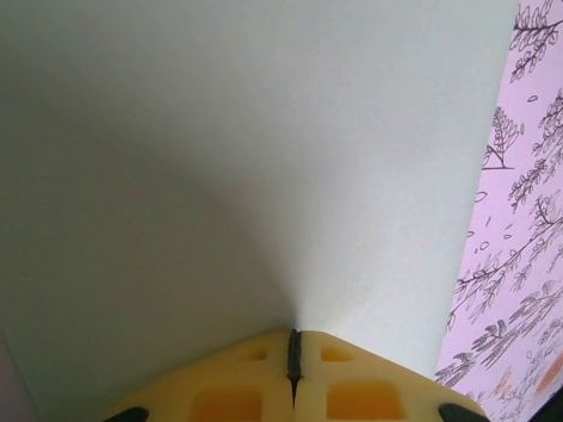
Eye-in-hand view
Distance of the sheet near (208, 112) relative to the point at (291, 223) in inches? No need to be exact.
around 1 inch

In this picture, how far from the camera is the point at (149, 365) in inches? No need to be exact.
around 3 inches

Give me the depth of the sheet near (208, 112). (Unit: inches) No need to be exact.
around 2 inches

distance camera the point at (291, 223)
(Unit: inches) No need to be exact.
around 3 inches

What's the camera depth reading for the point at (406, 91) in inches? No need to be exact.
around 3 inches

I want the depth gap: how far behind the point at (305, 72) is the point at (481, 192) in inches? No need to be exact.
around 2 inches

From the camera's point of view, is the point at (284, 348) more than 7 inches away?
no

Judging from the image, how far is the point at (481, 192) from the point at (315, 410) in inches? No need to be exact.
around 3 inches

